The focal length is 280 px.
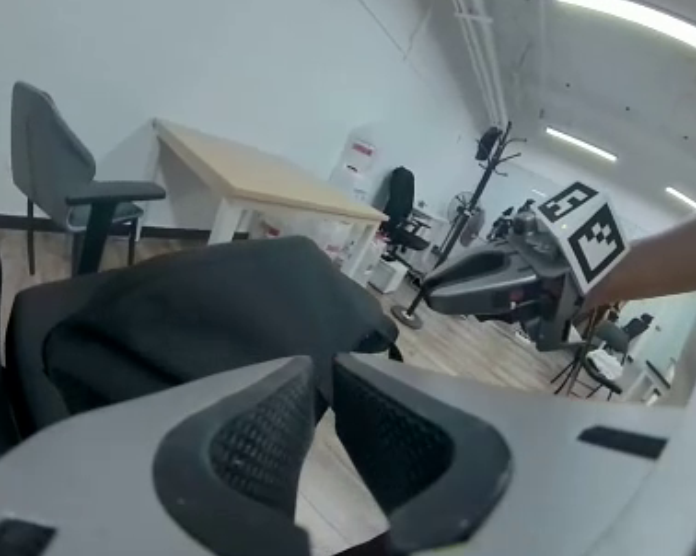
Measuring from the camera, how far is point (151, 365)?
0.541ft

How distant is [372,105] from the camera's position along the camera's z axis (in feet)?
7.61

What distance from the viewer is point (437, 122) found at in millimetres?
3436

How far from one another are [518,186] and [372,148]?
399.2 cm

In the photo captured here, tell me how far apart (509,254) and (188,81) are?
1.68 meters

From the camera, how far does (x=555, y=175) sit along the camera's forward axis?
175.56 inches

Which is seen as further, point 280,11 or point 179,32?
point 280,11

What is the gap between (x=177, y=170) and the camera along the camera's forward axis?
4.539 feet

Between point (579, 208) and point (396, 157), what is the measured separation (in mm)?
3285

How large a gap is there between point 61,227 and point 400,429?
3.489 ft

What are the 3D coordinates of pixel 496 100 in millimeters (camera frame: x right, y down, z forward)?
(2337, -2566, 3433)

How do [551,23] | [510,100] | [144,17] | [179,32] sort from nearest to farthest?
[144,17] < [179,32] < [551,23] < [510,100]

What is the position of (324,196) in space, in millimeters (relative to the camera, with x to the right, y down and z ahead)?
(-107, -385, 1271)

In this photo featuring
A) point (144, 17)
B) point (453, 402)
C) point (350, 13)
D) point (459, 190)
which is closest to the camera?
point (453, 402)

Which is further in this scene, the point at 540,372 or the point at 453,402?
the point at 540,372

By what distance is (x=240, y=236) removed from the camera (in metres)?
2.12

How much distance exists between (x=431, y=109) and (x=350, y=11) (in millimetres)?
1981

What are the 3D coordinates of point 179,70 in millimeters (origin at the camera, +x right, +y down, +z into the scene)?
(-889, -1059, 1040)

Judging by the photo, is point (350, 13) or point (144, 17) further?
point (350, 13)

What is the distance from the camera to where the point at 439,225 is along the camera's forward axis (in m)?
3.97

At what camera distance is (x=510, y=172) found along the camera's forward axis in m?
4.79

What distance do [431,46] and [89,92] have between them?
3285 millimetres

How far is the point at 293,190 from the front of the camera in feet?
3.41
